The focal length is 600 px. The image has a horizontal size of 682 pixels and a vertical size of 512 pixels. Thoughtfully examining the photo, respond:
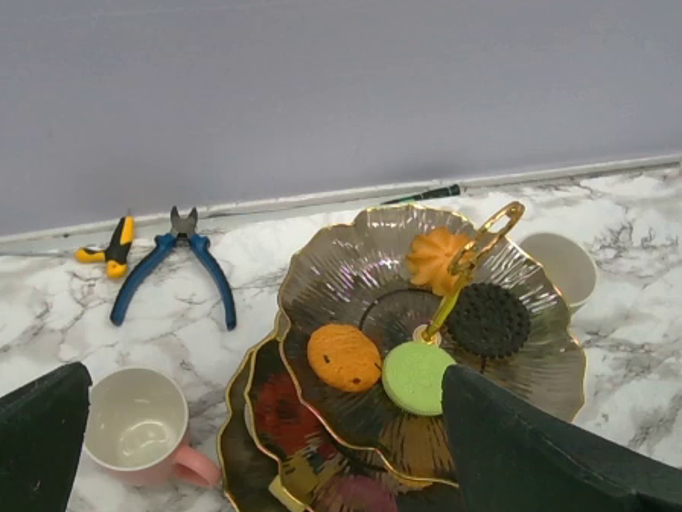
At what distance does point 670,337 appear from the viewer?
2.182 ft

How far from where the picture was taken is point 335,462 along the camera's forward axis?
0.472 m

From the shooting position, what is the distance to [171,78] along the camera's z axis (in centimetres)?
52.2

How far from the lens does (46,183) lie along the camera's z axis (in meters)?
0.573

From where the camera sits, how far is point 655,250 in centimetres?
72.9

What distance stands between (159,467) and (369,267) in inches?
8.61

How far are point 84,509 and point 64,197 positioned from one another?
30.8 cm

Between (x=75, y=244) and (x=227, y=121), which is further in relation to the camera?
(x=75, y=244)

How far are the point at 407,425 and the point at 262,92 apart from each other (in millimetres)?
366

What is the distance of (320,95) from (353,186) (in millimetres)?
147

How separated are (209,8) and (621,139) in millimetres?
539

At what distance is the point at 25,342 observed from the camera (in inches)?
21.48

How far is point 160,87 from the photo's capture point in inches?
20.71

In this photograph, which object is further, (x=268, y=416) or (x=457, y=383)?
(x=268, y=416)

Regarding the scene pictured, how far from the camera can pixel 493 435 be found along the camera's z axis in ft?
0.370

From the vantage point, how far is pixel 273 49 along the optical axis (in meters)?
0.529

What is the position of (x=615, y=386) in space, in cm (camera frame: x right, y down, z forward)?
(27.9, 13.4, 62.1)

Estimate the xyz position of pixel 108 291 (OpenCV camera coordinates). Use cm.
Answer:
(-23.7, 3.6, 58.9)

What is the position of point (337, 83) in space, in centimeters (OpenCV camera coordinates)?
(-0.5, -16.2, 57.9)

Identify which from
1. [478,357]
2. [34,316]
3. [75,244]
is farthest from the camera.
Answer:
[75,244]

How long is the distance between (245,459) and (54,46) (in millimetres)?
371

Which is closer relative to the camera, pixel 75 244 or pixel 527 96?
pixel 75 244

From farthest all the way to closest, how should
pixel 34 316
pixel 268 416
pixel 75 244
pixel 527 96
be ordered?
pixel 527 96 → pixel 75 244 → pixel 34 316 → pixel 268 416
